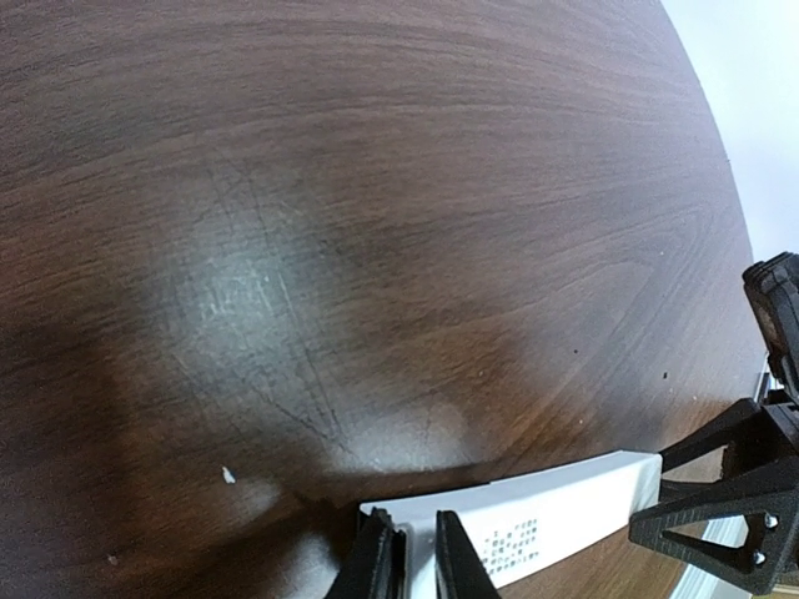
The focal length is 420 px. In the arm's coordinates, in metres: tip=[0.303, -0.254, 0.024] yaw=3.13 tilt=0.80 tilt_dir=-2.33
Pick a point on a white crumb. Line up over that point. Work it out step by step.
White crumb: pixel (227, 476)
Spot straight below the gripper: (415, 529)
Gap right in the image ~ -0.040 m
Gap up in the image ~ 0.012 m
Image right, in the arm's axes = (cos(yaw), sin(yaw)) = (cos(3.13), sin(3.13)) = (-1.000, 0.012)
Image up, in the arm's axes = (-sin(yaw), cos(yaw)) = (-0.012, -1.000)
Move = gap right * image right + gap up * image up = -0.040 * (-1.000, 0.012) + 0.012 * (-0.012, -1.000) = (0.040, -0.012) m
Goal = tip + move = (0.303, -0.254) + (0.040, -0.012) = (0.343, -0.266) m
Distance to move = sqrt(0.040**2 + (-0.012)**2) = 0.042 m
Lined up already (within 0.02 m)? 0.042 >= 0.02, so no
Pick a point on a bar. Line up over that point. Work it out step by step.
Bar: pixel (562, 504)
Spot straight below the gripper: (415, 529)
Gap right in the image ~ 0.058 m
Gap up in the image ~ -0.007 m, after correcting for the viewing angle (in raw pixels, the point is above the landing spot)
Image right, in the arm's axes = (cos(yaw), sin(yaw)) = (cos(3.13), sin(3.13)) = (-1.000, 0.012)
Image up, in the arm's axes = (-sin(yaw), cos(yaw)) = (-0.012, -1.000)
Move = gap right * image right + gap up * image up = 0.058 * (-1.000, 0.012) + (-0.007) * (-0.012, -1.000) = (-0.058, 0.008) m
Goal = tip + move = (0.303, -0.254) + (-0.058, 0.008) = (0.245, -0.246) m
Distance to move = sqrt((-0.058)**2 + 0.008**2) = 0.059 m
Lined up already (within 0.02 m)? 0.059 >= 0.02, so no
